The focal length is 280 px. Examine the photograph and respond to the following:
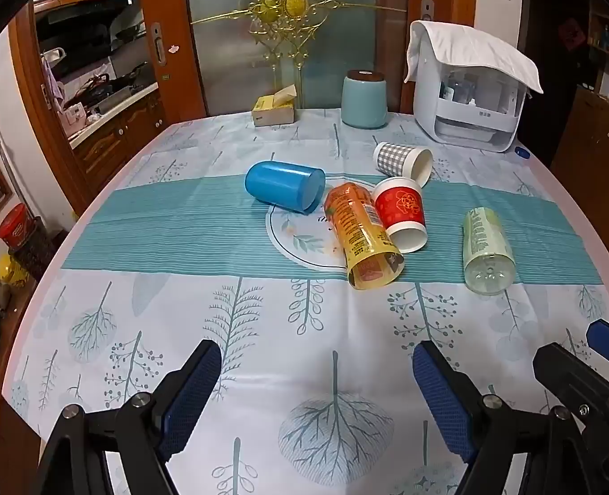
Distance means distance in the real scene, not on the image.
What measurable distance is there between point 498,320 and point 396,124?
21.76 inches

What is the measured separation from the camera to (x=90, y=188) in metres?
1.084

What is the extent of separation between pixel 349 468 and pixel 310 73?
0.866m

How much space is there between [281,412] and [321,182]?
0.302 m

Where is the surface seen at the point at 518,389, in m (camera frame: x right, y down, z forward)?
(0.226, 0.144, 0.195)

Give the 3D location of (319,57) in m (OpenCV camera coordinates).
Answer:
(0.037, -0.548, 0.653)

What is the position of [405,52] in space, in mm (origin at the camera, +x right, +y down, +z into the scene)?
(286, -581, 619)

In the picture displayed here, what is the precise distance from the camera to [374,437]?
0.622ft

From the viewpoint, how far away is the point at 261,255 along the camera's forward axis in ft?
1.128

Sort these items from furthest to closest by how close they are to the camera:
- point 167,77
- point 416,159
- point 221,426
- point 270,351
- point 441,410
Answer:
point 167,77, point 416,159, point 270,351, point 221,426, point 441,410

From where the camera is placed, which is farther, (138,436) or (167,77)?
(167,77)

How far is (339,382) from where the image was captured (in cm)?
23.0

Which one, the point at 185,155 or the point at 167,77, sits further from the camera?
the point at 167,77

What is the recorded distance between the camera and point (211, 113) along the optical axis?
780mm

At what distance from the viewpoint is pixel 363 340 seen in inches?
10.13

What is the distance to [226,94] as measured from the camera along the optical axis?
0.737m

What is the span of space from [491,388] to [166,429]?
286 millimetres

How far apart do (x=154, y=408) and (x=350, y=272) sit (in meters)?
0.233

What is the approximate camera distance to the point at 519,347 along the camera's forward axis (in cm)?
22.9

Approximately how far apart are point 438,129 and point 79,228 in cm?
81.7

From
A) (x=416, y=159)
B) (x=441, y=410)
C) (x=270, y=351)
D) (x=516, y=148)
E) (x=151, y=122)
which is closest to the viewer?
(x=441, y=410)

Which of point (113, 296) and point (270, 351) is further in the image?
point (113, 296)

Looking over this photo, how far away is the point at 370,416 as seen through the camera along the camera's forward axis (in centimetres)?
20.3
